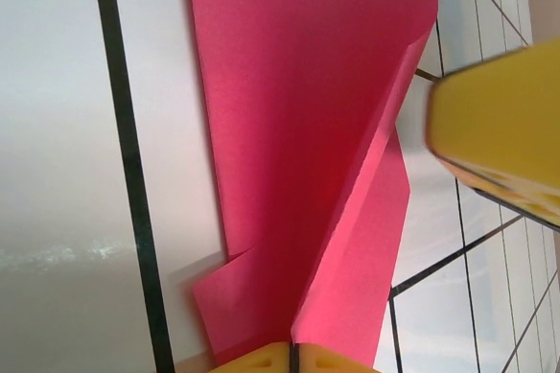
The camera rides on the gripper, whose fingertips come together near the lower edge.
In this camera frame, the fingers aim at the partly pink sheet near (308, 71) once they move up.
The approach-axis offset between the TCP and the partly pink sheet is 5 centimetres.
